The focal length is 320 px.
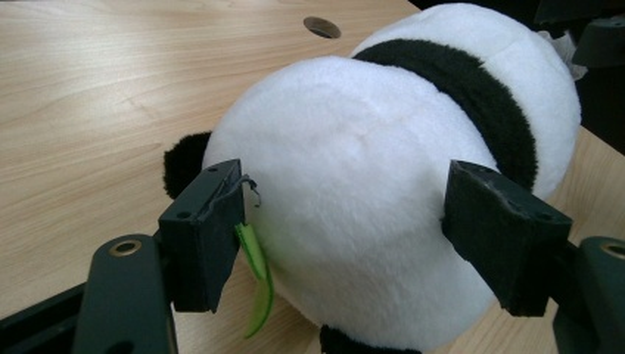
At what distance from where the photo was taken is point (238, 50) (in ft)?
1.01

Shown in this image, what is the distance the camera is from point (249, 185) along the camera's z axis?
0.341ft

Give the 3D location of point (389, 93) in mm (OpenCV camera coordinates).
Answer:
(30, -33, 125)

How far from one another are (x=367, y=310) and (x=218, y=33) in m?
0.31

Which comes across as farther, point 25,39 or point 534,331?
point 25,39

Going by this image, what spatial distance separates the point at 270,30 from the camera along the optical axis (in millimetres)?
351

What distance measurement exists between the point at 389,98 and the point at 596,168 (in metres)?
0.39

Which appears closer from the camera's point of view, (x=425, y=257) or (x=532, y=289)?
(x=532, y=289)

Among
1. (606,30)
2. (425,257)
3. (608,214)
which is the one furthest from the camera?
(608,214)

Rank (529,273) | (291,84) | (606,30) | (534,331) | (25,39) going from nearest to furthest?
(529,273)
(291,84)
(606,30)
(534,331)
(25,39)

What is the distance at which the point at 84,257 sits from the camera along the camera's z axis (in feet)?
0.52

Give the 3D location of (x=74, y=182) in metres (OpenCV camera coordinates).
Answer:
(-0.135, 0.003, 0.180)

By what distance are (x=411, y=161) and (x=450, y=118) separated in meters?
0.04

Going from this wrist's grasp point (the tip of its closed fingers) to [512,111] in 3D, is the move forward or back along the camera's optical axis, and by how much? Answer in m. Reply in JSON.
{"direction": "forward", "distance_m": 0.022}

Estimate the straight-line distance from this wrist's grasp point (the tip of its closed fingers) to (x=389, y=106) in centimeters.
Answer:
3.6

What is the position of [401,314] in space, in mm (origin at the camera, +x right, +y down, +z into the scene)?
(29, 45, 104)

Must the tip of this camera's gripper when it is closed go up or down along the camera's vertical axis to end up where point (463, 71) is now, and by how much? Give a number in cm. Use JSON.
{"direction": "up", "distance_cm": 4.8}

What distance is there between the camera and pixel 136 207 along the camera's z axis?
182 millimetres

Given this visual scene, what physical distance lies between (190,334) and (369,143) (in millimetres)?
123

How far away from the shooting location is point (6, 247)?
0.15 metres

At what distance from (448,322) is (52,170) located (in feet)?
0.70

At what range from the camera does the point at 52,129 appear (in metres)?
0.20

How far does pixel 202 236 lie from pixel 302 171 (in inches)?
1.51

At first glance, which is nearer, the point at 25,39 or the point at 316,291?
the point at 316,291

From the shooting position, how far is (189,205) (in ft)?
0.24

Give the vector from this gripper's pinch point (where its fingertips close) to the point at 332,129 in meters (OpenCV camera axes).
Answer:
(-0.003, -0.018, -0.004)

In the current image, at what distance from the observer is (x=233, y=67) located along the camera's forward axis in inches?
11.43
